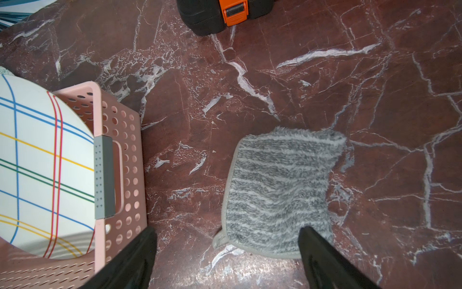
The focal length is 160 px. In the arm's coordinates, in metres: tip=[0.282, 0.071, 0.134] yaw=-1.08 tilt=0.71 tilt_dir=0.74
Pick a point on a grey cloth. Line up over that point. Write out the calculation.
Grey cloth: at (280, 190)
Spot straight below the gripper: (245, 207)
Offset right in the image ≈ 0.038 m
Offset up in the image ≈ 0.020 m
Image right, in the arm's axes = (cos(yaw), sin(yaw)) = (cos(-1.08), sin(-1.08)) = (0.471, -0.882)
Image up, in the arm's axes = (-sin(yaw), cos(yaw)) = (0.882, 0.471)
Move = offset right · image right + offset up · image up = 0.038 · (0.471, -0.882) + 0.020 · (0.882, 0.471) = (0.036, -0.024) m
Goal = tip + move = (0.282, 0.071) + (0.036, -0.024) = (0.318, 0.047) m
Distance to move = √(0.036² + (-0.024)²) = 0.043 m
Lined up before the move (within 0.02 m)? 0.043 ≥ 0.02, so no
